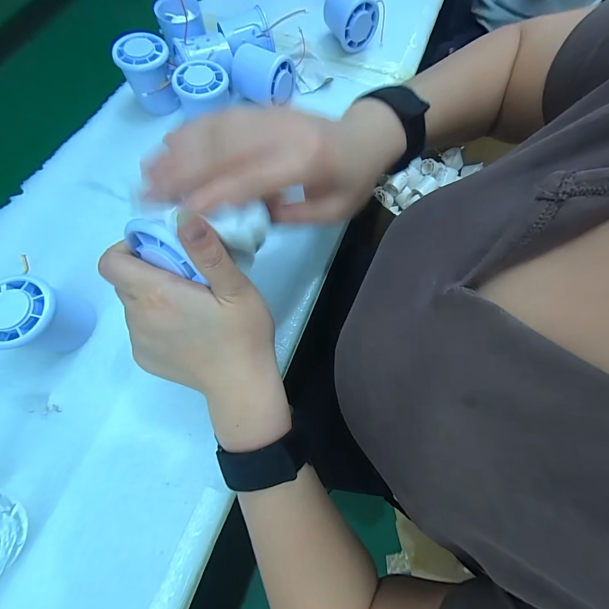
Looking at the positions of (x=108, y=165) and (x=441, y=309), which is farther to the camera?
(x=108, y=165)

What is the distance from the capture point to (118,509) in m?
0.23

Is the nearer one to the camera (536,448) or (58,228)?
(536,448)

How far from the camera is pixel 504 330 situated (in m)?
0.12

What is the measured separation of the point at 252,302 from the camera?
15.9 cm

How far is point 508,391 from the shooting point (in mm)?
112

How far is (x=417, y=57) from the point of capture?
41.0 cm

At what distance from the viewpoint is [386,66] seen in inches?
15.80

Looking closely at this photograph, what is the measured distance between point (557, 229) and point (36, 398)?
0.38m

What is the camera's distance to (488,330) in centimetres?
12.4

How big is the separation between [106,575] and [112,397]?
0.407ft

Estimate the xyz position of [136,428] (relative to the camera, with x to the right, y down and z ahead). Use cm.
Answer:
(-14.1, 10.4, 24.9)

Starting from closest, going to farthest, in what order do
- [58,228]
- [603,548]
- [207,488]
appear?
[603,548]
[207,488]
[58,228]

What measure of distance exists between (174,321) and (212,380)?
0.04m

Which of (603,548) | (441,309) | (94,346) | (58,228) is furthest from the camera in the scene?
(58,228)

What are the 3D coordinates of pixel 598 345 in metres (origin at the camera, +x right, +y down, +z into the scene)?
(0.101, 0.014, 0.099)

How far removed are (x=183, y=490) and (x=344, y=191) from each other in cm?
25.2

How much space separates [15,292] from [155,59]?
0.27 meters

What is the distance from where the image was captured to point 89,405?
9.93 inches

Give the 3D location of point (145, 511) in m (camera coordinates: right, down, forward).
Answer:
(-0.122, 0.159, 0.229)

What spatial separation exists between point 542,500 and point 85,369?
31.4cm

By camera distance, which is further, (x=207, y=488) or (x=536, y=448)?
(x=207, y=488)

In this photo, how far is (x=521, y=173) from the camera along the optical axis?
152mm
